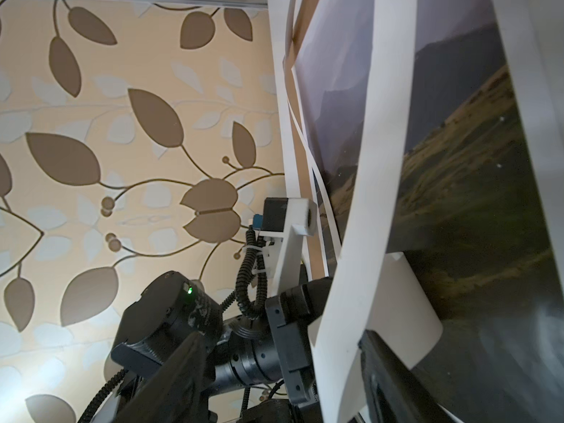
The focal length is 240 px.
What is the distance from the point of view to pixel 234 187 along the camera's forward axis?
62.5 cm

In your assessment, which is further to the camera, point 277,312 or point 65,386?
point 65,386

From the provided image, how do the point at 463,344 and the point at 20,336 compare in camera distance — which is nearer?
the point at 463,344

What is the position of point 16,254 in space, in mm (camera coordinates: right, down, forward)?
(-572, 85, 525)

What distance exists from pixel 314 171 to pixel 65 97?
0.567m

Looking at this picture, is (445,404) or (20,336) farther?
(20,336)

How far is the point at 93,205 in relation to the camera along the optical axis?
0.551 meters

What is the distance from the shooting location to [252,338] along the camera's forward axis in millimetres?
200

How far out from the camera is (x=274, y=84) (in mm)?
626

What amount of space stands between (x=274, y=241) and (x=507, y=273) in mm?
159

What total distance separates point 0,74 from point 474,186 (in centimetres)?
81.2

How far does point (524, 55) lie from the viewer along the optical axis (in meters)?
0.110

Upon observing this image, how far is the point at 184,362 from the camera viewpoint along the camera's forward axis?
0.078 m

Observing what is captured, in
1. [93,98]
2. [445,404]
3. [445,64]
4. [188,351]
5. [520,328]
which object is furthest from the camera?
[93,98]

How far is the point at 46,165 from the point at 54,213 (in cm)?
9.9

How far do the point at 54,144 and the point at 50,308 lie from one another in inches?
13.46

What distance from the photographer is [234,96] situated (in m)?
0.604

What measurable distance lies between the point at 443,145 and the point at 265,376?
20.8 cm

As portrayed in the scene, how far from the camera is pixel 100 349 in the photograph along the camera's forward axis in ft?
1.909

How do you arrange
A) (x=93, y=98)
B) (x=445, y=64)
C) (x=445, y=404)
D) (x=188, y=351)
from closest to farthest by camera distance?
(x=188, y=351)
(x=445, y=64)
(x=445, y=404)
(x=93, y=98)

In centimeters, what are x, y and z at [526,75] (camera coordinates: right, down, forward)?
(11.4, -6.0, 11.1)

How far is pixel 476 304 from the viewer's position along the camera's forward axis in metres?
0.149

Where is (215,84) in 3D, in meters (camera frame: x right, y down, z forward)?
(-0.163, -0.295, 0.591)
